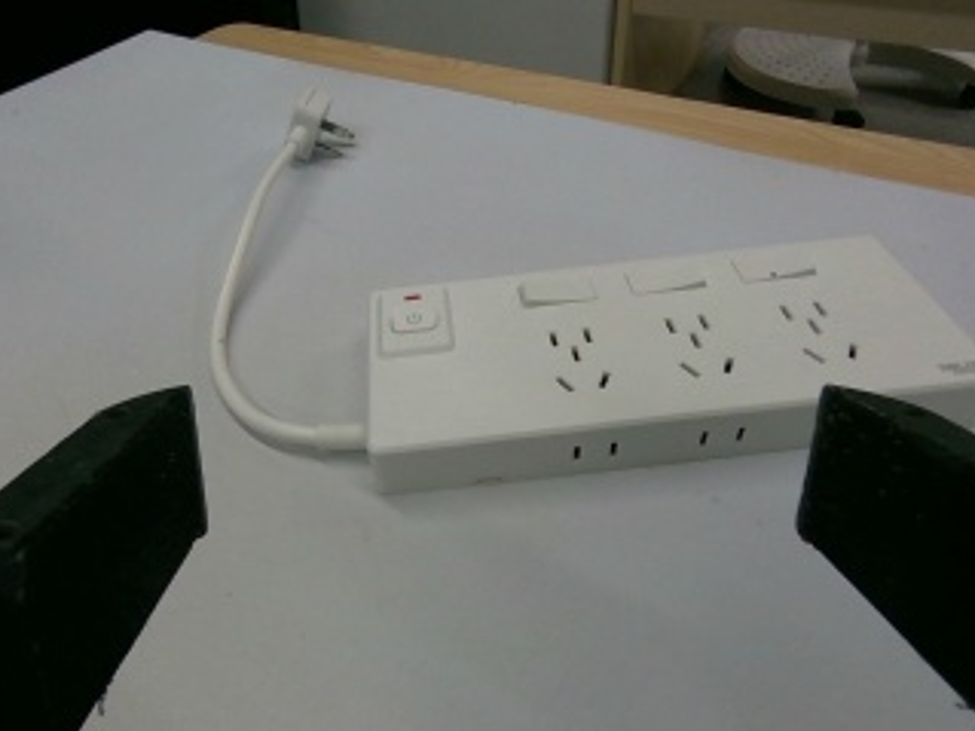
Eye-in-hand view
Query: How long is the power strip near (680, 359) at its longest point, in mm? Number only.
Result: 211
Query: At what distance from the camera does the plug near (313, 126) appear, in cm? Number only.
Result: 39.5
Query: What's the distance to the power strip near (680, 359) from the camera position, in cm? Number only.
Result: 23.8
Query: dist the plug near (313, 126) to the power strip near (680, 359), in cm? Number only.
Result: 26.6
